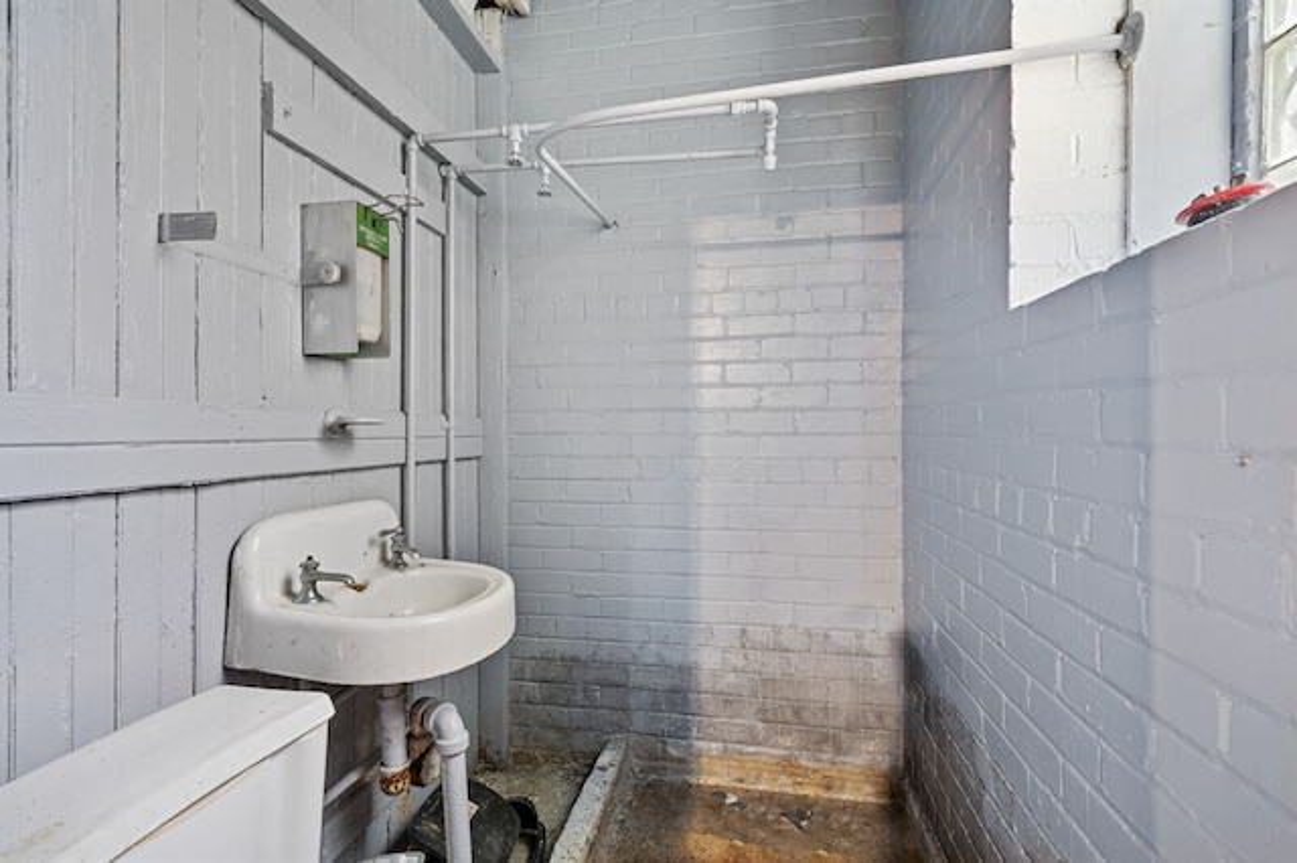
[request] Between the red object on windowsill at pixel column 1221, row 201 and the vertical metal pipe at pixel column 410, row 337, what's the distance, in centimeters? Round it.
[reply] Close to 145 centimeters.
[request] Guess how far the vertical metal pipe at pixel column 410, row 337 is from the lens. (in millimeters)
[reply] About 1679 millimeters.
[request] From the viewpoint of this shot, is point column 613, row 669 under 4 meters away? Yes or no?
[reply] yes
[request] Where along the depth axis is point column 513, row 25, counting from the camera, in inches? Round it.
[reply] Close to 82 inches.
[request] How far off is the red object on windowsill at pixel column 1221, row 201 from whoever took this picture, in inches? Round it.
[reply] About 36 inches from the camera.
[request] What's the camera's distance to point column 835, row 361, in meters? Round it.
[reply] 1.94 meters or so.
